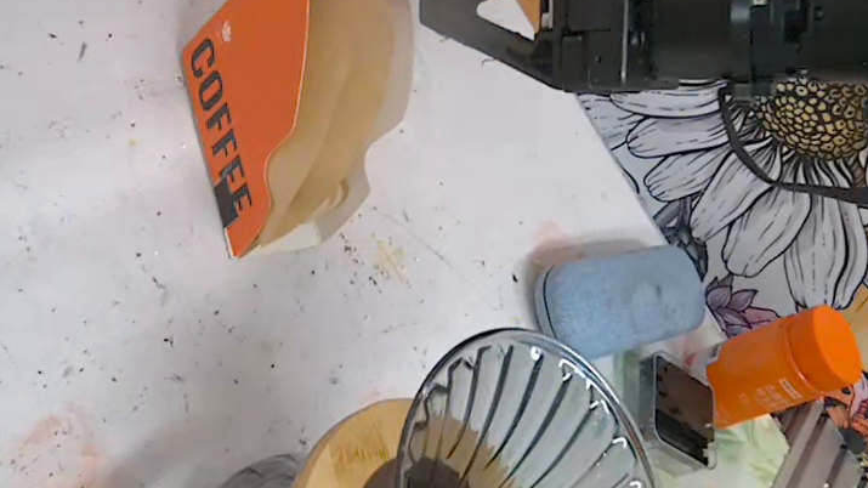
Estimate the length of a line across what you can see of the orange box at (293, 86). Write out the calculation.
Real span ≈ 11.5 cm
Opposite edges: (194, 112), (411, 56)
Span in pixels = sqrt((411 - 194)^2 + (112 - 56)^2) = 224 px
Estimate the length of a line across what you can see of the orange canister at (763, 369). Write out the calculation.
Real span ≈ 9.8 cm
Opposite edges: (712, 386), (856, 340)
Span in pixels = sqrt((856 - 712)^2 + (386 - 340)^2) = 151 px
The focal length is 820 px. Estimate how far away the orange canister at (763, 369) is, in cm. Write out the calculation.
Depth = focal length * real span / span in pixels = 820 * 9.8 / 151 = 53.2 cm
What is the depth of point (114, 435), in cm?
34.3
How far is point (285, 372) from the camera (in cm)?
40.4
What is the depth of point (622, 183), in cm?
65.1
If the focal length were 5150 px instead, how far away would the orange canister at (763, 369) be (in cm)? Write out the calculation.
Depth = focal length * real span / span in pixels = 5150 * 9.8 / 151 = 334.2 cm
